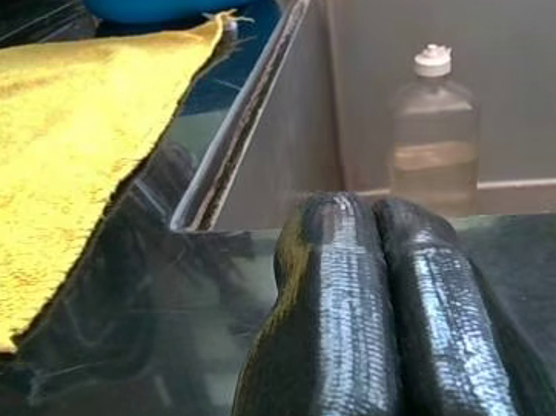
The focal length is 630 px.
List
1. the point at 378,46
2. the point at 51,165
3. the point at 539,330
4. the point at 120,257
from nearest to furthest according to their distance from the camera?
1. the point at 539,330
2. the point at 120,257
3. the point at 51,165
4. the point at 378,46

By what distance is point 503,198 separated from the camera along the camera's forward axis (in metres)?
0.551

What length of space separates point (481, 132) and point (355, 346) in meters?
0.521

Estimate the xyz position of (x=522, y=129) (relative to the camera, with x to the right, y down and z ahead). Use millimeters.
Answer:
(220, -71, 539)

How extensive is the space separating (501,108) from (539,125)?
3.9 centimetres

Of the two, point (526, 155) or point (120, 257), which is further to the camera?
point (526, 155)

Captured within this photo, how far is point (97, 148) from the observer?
0.225 meters

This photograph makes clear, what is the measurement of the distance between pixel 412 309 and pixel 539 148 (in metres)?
0.532

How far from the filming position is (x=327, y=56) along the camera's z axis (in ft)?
1.688

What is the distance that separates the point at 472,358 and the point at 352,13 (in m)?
0.489

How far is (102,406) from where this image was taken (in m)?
0.124

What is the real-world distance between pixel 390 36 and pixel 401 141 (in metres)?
0.097

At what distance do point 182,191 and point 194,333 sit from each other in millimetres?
68

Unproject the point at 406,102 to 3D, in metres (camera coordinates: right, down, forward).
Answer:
(0.101, -0.084, 0.478)

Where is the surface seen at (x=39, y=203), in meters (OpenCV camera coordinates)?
(-0.071, -0.002, 0.191)

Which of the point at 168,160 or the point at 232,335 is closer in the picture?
the point at 232,335

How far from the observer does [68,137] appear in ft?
0.773

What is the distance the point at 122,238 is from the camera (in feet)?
0.577

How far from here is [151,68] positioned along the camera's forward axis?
0.998ft

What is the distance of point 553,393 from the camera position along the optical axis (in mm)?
63

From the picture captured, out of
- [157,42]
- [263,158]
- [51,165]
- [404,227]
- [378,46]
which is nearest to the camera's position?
[404,227]

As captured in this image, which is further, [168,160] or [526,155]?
[526,155]

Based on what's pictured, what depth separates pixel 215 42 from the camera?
326 millimetres
